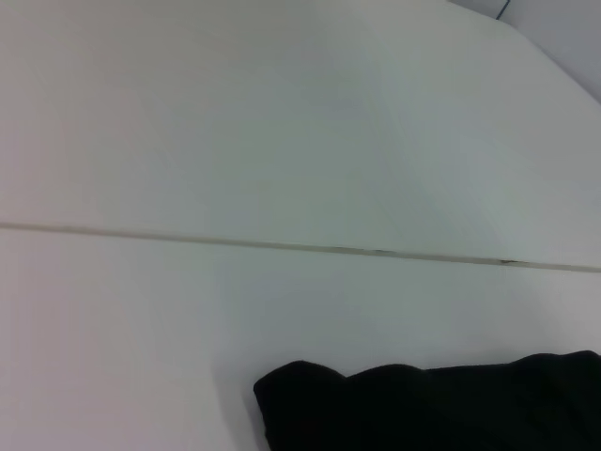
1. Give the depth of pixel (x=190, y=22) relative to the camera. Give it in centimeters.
around 46.0 cm
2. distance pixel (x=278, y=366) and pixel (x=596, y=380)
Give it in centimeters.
around 18.1 cm
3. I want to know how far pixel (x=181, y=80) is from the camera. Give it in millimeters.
around 387 mm
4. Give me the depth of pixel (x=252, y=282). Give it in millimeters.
around 278 mm
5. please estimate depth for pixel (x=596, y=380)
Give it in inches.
around 12.2 in
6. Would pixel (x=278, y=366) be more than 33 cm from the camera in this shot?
no
